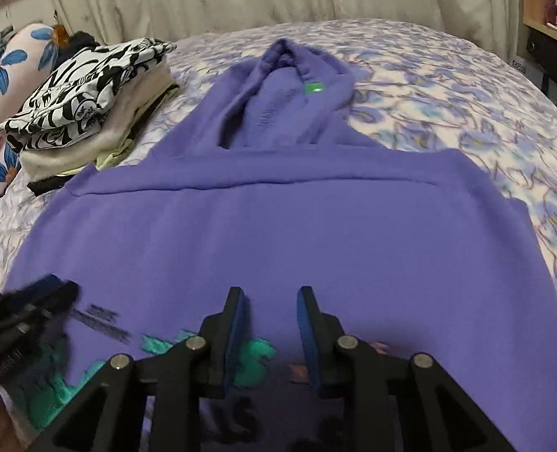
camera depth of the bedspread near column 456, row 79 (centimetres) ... 33
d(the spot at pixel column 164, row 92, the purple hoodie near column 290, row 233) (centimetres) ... 44
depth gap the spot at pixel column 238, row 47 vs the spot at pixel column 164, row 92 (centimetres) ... 15
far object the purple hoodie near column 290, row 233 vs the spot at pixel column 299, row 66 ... spot at pixel column 299, row 66
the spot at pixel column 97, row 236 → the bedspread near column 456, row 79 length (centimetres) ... 59
